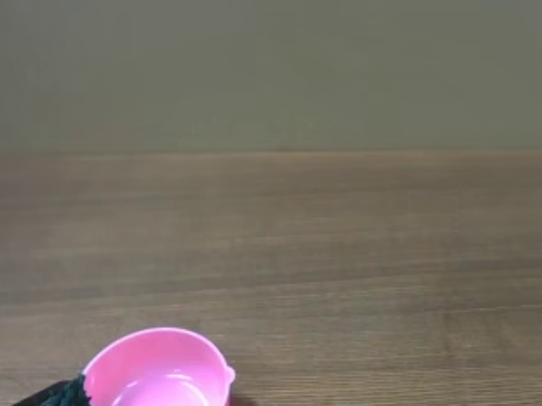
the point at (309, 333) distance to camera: 362 mm
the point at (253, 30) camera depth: 571 mm
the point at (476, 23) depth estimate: 543 mm
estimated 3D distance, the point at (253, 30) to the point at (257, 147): 124 mm
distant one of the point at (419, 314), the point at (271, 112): the point at (271, 112)
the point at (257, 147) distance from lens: 631 mm
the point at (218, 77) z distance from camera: 598 mm
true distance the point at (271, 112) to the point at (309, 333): 307 mm
